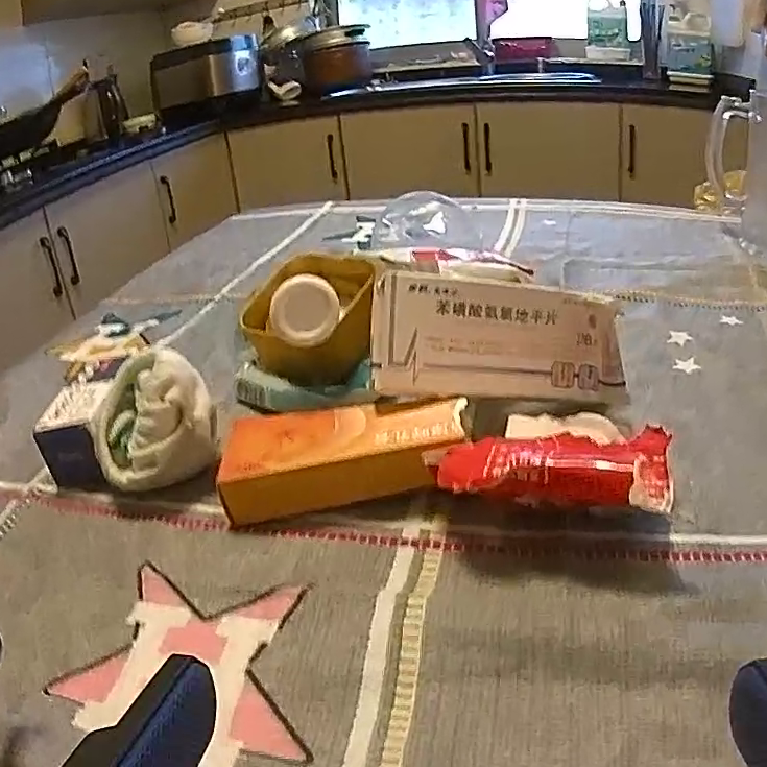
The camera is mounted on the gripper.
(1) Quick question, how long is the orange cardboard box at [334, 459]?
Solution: about 10.3 cm
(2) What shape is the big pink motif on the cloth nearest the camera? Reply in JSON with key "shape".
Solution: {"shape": "star"}
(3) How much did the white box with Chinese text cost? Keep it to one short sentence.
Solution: Can't tell its price from the photo.
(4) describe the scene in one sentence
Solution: A kitchen table with a patterned grey cloth holds a cluster of small boxes, a rolled white cloth, a red wrapper and a yellow container, with cabinets and a counter behind.
